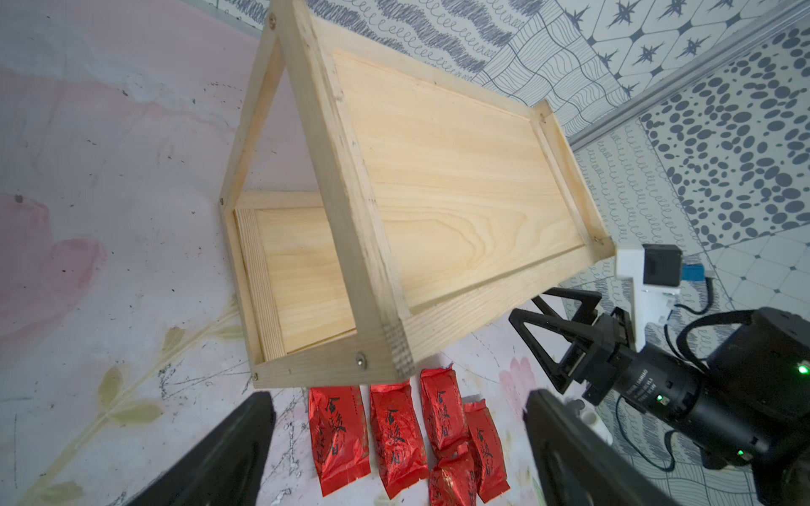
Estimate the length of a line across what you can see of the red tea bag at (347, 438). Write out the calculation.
Physical size ~ 5.5 cm
Edges: (312, 442), (367, 436)
Size in the image = sqrt((367 - 312)**2 + (442 - 436)**2) = 55 px
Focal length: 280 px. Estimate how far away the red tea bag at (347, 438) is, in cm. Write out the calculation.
Distance = focal length * physical size / size in the image = 280 * 5.5 / 55 = 28.0 cm
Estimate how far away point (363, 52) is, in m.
0.179
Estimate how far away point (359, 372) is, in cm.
12.1
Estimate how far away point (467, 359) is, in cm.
44.4
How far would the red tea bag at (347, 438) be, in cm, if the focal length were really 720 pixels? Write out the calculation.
Distance = focal length * physical size / size in the image = 720 * 5.5 / 55 = 72.0 cm
